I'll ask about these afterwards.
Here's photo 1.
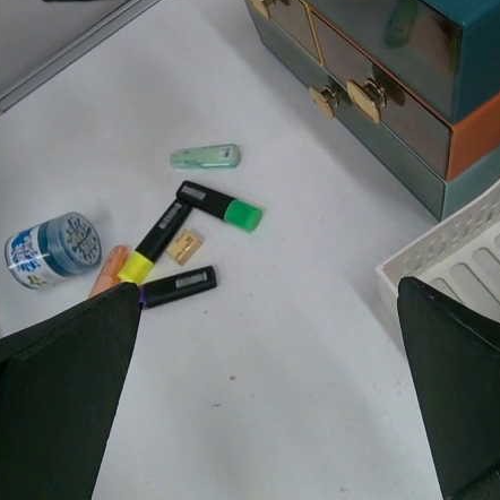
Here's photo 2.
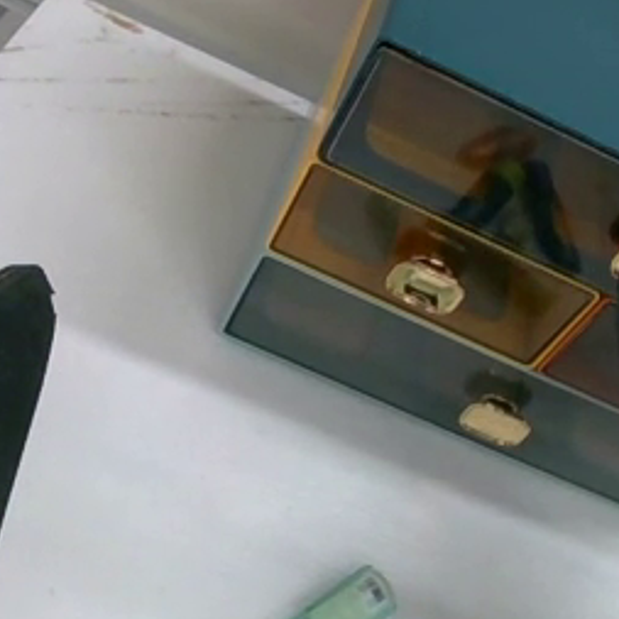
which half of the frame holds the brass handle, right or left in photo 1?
right
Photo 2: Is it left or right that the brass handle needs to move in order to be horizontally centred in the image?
left
